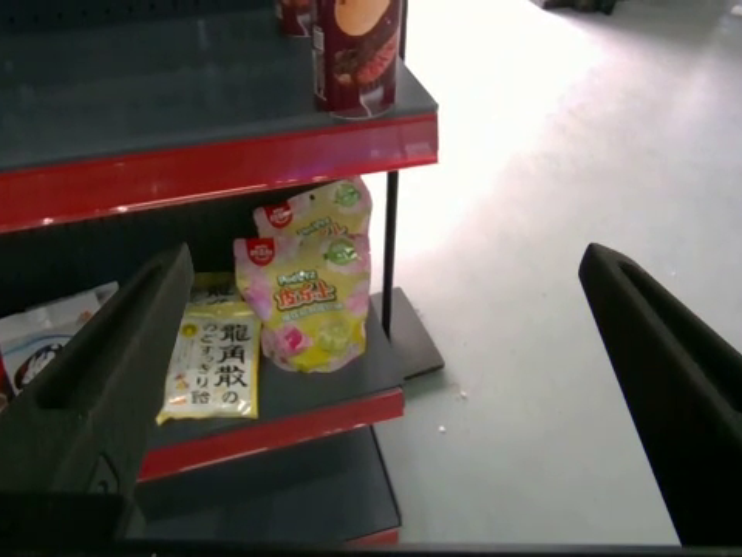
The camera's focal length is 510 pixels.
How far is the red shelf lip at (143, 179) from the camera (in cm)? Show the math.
True span ≈ 4.0 cm
Opposite edges: (139, 153), (148, 208)
Apparent span = sqrt((148 - 139)^2 + (208 - 153)^2) = 56 px
Distance from the camera = focal length * true span / apparent span = 510 * 4.0 / 56 = 36.4 cm
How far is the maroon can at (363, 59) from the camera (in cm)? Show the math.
True span ≈ 6.0 cm
Opposite edges: (314, 59), (396, 59)
Apparent span = 396 - 314 = 82 px
Distance from the camera = focal length * true span / apparent span = 510 * 6.0 / 82 = 37.3 cm
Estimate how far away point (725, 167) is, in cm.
207.6
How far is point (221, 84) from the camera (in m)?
0.441
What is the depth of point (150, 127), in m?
0.387
